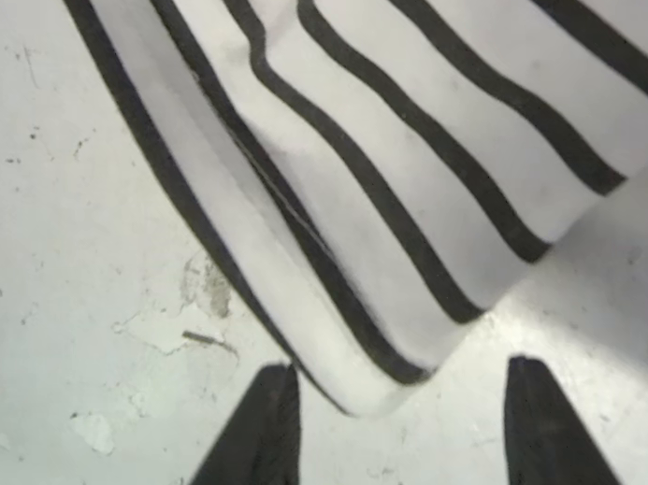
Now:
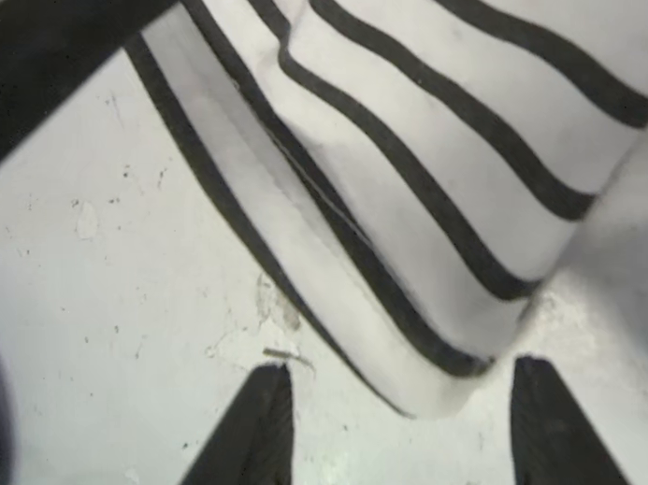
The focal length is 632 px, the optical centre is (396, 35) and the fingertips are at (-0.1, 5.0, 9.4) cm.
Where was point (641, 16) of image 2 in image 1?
[627, 106]
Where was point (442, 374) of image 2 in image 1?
[391, 382]
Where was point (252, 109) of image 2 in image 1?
[211, 104]
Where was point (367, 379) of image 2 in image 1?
[314, 378]
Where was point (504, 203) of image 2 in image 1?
[472, 239]
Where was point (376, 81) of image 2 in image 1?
[357, 107]
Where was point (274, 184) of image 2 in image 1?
[236, 187]
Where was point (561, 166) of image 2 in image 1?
[531, 217]
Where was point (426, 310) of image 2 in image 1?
[384, 324]
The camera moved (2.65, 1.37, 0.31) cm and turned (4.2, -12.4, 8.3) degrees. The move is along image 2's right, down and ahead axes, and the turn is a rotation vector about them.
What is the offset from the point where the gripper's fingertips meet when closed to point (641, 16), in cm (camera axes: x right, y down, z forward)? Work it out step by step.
Match in image 1: (627, 106)
Lens distortion: small
Without the rotation = (627, 106) rotated by (-4.2, 12.4, -8.3) degrees = (814, 115)
Disparity in x = 814 - 641 = 173 px
Pixels from centre = 814 - 396 = 418 px
Depth = (focal length · move right - pixels from centre · move ahead) / disparity = (632 · 2.65 - 418 · 0.31) / 173 = (1674.8 - 129.58) / 173 = 1545.22 / 173 = 8.9 cm
Right of the camera = (x - centre x) · depth / focal length = (641 - 396) · 8.9 / 632 = 3.5 cm
Down from the camera = (y - centre y) · depth / focal length = (16 - 35) · 8.9 / 632 = -0.3 cm
Offset = (right, down, depth) - fingertips = (3.5, -0.3, 8.9) - (-0.1, 5.0, 9.4) = (3.6, -5.3, -0.5) cm
Between the fingers? no
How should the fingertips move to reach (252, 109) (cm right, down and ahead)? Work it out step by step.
Match in image 1: (211, 104)
Lens distortion: small
Without the rotation = (211, 104) rotated by (-4.2, 12.4, -8.3) degrees = (366, 164)
Disparity in x = 366 - 252 = 114 px
Pixels from centre = 366 - 396 = -30 px
Depth = (focal length · move right - pixels from centre · move ahead) / disparity = (632 · 2.65 - (-30) · 0.31) / 114 = (1674.8 - (-9.3)) / 114 = 1684.1 / 114 = 14.8 cm
Right of the camera = (x - centre x) · depth / focal length = (252 - 396) · 14.8 / 632 = -3.4 cm
Down from the camera = (y - centre y) · depth / focal length = (109 - 35) · 14.8 / 632 = 1.7 cm
Offset = (right, down, depth) - fingertips = (-3.4, 1.7, 14.8) - (-0.1, 5.0, 9.4) = (-3.3, -3.3, 5.4) cm
Between the fingers? no
